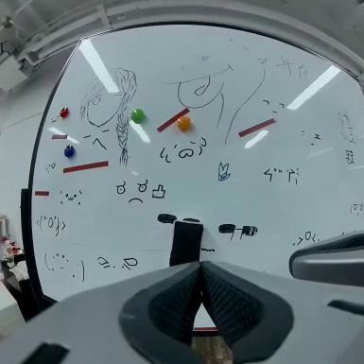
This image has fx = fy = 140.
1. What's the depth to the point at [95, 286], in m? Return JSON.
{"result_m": 0.261}
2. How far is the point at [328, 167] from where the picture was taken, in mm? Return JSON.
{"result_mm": 259}
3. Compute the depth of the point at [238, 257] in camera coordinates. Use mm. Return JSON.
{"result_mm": 250}
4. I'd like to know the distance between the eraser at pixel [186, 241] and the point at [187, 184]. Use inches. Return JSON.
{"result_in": 4.4}
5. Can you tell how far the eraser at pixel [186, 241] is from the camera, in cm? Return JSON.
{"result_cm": 25.4}
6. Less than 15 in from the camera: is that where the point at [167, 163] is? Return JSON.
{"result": true}
